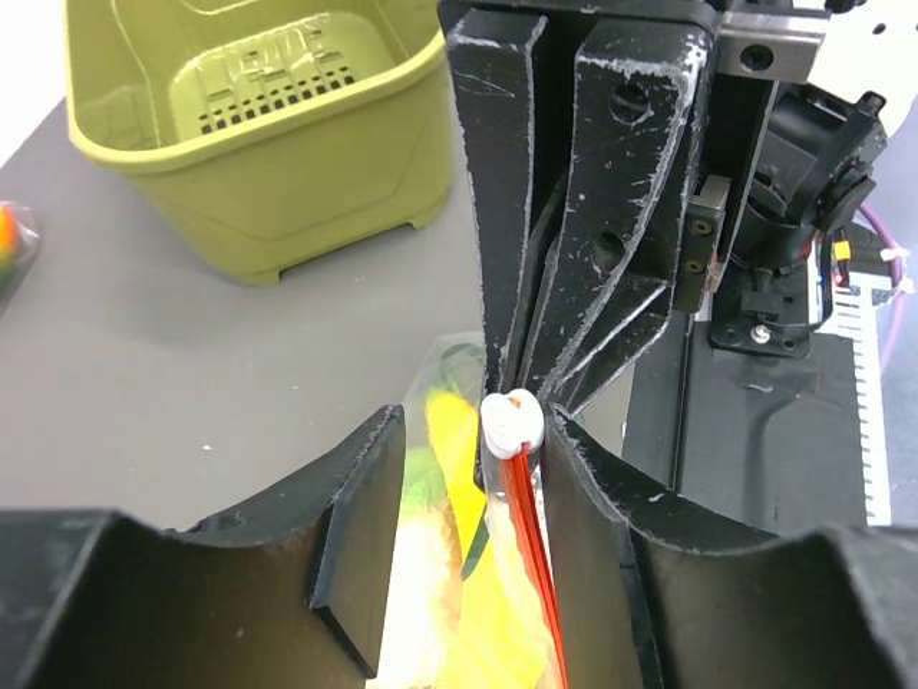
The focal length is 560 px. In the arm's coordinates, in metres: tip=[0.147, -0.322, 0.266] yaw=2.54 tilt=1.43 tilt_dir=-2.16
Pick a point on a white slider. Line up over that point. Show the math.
White slider: at (511, 416)
Where the gripper would land: (517, 579)
Error right in the picture ≈ 0.011 m
Error up in the picture ≈ -0.002 m
Picture right, in the arm's axes = (cos(yaw), sin(yaw)) = (cos(2.54), sin(2.54)) = (-0.824, 0.566)
Picture up, in the arm's axes = (-sin(yaw), cos(yaw)) = (-0.566, -0.824)
Move = error right × picture right + error up × picture up = 0.011 × (-0.824, 0.566) + (-0.002) × (-0.566, -0.824) = (-0.008, 0.008) m
Target = tip + move = (0.147, -0.322) + (-0.008, 0.008) = (0.139, -0.314) m
Length of the move = √((-0.008)² + 0.008²) = 0.011 m
Lined up to begin with (within 0.02 m)? 0.011 < 0.02, so yes
